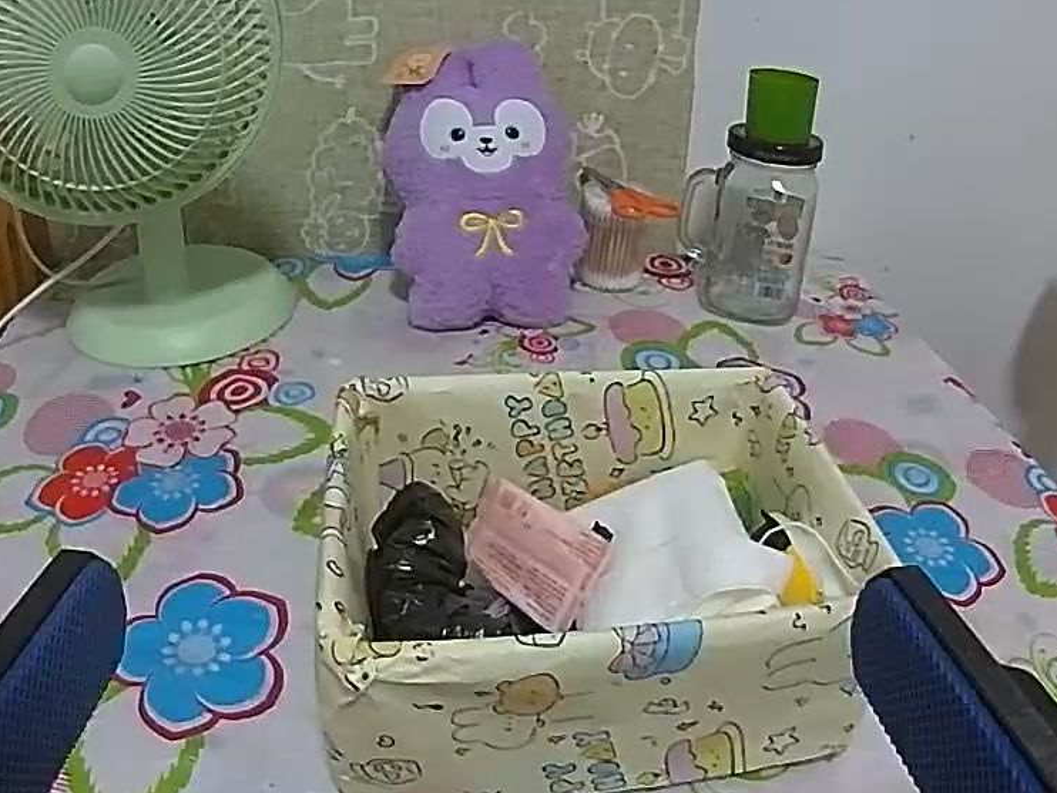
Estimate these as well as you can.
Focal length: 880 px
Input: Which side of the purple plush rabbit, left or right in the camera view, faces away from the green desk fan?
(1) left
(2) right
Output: (2)
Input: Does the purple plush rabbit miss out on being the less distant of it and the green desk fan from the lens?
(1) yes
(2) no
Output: (1)
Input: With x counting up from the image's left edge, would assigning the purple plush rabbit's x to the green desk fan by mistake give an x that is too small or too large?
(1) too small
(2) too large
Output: (2)
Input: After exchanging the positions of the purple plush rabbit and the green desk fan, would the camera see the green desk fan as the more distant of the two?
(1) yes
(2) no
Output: (1)
